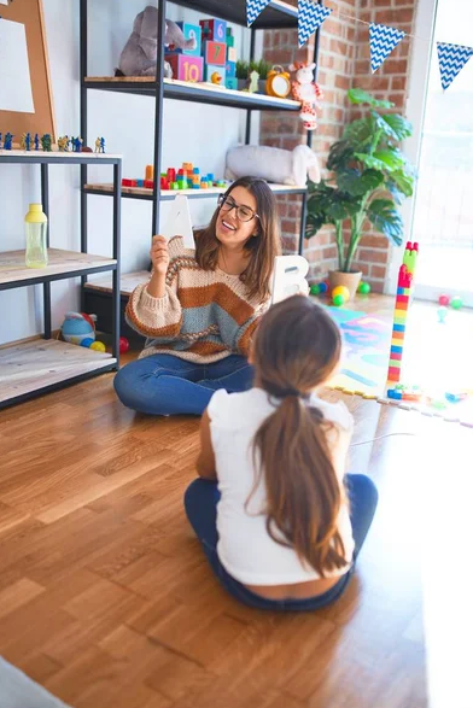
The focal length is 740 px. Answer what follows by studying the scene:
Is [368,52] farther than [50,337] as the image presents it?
Yes

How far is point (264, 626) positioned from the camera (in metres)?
1.39

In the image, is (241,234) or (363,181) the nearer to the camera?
(241,234)

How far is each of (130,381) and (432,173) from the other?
2909 millimetres

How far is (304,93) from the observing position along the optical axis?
3663 millimetres

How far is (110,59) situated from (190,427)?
5.40 ft

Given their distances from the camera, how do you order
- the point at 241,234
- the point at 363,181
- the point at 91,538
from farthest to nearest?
the point at 363,181
the point at 241,234
the point at 91,538

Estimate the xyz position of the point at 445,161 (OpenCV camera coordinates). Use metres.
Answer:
(1.25, -1.16, 4.46)

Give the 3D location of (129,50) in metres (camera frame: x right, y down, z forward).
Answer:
(-0.41, -1.18, 2.88)

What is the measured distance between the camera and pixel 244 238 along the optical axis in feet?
7.65

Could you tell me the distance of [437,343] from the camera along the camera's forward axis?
138 inches

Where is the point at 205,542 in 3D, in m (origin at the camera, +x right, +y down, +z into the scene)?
(-0.06, 0.39, 1.53)

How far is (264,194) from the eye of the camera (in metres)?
2.28

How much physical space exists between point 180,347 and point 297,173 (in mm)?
1556

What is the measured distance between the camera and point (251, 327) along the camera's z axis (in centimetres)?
244

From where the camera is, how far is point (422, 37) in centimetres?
419

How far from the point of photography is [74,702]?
117 centimetres

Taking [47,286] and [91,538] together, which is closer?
[91,538]

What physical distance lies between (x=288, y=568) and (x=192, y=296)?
1.28 m

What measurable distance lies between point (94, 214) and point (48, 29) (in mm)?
732

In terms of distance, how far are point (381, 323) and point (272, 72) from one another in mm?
1333

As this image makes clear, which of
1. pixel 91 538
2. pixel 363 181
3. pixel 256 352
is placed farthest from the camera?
pixel 363 181

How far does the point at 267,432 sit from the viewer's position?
4.08ft
